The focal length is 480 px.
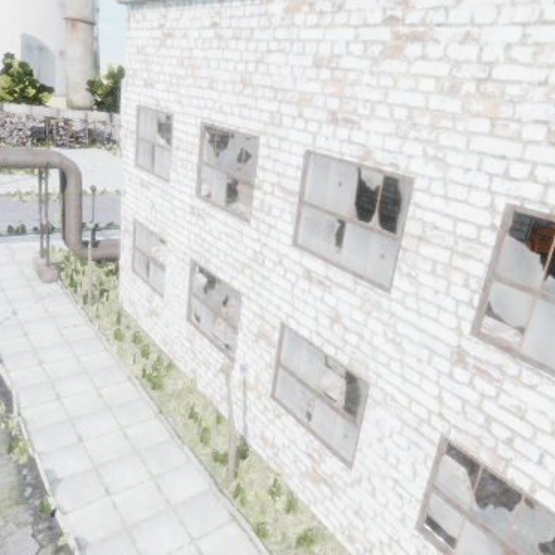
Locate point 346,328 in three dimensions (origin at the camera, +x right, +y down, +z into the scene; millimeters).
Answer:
(1410, 1006, 9500)

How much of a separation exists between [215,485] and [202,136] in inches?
353

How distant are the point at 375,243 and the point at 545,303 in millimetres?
5382

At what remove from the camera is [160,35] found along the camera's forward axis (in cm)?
1430

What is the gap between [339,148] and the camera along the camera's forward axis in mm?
9021

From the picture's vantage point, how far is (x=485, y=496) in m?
11.6

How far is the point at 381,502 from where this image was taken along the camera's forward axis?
936cm

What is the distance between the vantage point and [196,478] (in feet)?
38.3

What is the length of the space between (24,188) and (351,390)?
30.0 meters

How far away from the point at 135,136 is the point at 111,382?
827cm

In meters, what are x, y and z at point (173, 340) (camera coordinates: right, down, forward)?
(-3.37, 2.06, 16.12)

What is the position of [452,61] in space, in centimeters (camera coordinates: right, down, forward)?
(266, -326, 693)

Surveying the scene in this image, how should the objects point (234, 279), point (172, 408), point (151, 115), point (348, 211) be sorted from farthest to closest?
1. point (348, 211)
2. point (151, 115)
3. point (172, 408)
4. point (234, 279)

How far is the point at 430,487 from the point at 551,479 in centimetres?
227

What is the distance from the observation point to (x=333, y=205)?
67.5ft

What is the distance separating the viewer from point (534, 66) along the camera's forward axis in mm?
6013

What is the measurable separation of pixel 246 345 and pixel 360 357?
4.04 meters

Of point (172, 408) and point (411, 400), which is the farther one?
point (172, 408)

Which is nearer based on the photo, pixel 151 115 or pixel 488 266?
pixel 488 266

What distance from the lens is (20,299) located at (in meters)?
19.2

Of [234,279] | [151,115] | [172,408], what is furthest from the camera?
[151,115]

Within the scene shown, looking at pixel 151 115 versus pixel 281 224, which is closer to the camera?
pixel 281 224

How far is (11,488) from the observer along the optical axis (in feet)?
35.9
